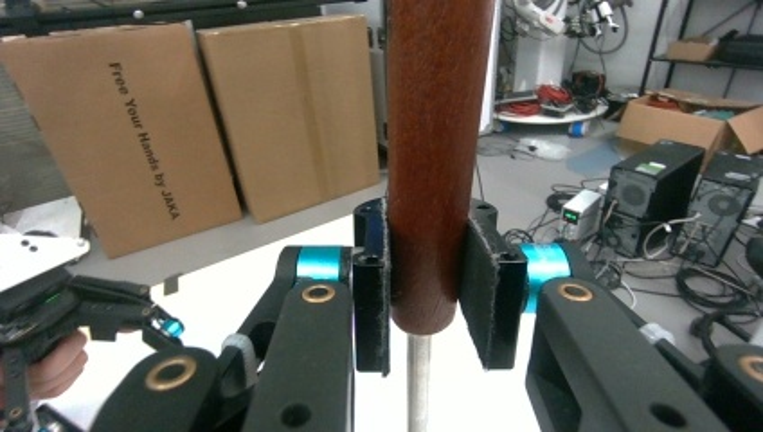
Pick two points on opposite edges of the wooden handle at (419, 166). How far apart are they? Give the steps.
Physical size ≈ 1.8 cm
Endpoints: (389, 165), (471, 168)
Size in pixels = √((471 − 389)² + (168 − 165)²) = 82 px
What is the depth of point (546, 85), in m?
2.781
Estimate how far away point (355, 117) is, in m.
2.010
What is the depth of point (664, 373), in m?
0.049
